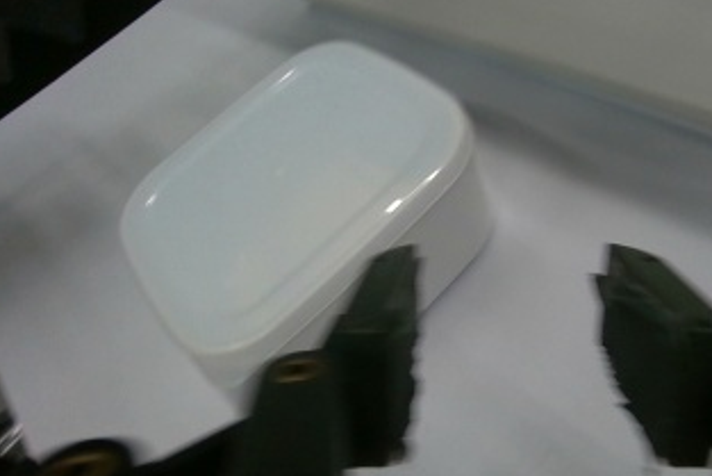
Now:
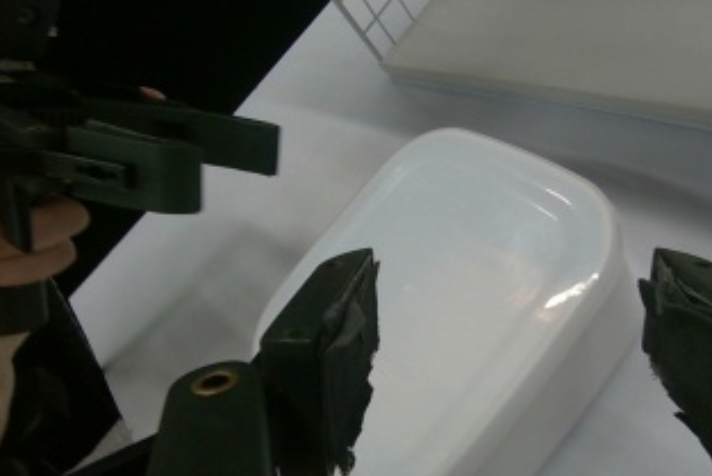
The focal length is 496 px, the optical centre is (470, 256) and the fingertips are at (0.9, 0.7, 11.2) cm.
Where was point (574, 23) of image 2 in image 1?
out of view
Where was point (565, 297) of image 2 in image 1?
[409, 187]
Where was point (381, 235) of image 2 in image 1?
[264, 126]
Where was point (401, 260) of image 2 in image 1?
[279, 148]
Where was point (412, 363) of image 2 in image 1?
[270, 232]
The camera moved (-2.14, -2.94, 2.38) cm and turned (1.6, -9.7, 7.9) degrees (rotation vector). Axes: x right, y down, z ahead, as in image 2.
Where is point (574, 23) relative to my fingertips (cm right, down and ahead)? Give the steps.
Same point in image 1: out of view, so can't triangulate
Depth by eye ≈ 27.2 cm
Right of the camera = (x - centre x) × depth / focal length = (574 - 470) × 27.2 / 496 = 5.7 cm
Down from the camera = (y - centre y) × depth / focal length = (23 - 256) × 27.2 / 496 = -12.8 cm
From the fingertips = (right, down, depth) - fingertips = (5.7, -12.8, 27.2) - (0.9, 0.7, 11.2) = (4.8, -13.5, 16.0) cm
Would closing now pinch that exact spot? no
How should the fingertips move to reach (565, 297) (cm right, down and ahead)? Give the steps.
Same point in image 1: (409, 187)
Lens distortion: small
Without the rotation = (409, 187) rotated by (-1.6, 9.7, -7.9) degrees = (485, 205)
Disparity in y = 205 - 297 = -92 px
Pixels from centre = 205 - 256 = -51 px
Depth = (focal length × move down - pixels from centre × move ahead) / disparity = (496 × (-2.94) - (-51) × 2.38) / (-92) = (-1458.24 - (-121.38)) / (-92) = -1336.86 / (-92) = 14.5 cm
Right of the camera = (x - centre x) × depth / focal length = (565 - 470) × 14.5 / 496 = 2.8 cm
Down from the camera = (y - centre y) × depth / focal length = (297 - 256) × 14.5 / 496 = 1.2 cm
From the fingertips = (right, down, depth) - fingertips = (2.8, 1.2, 14.5) - (0.9, 0.7, 11.2) = (1.9, 0.5, 3.3) cm
Would closing now pinch that exact spot? no
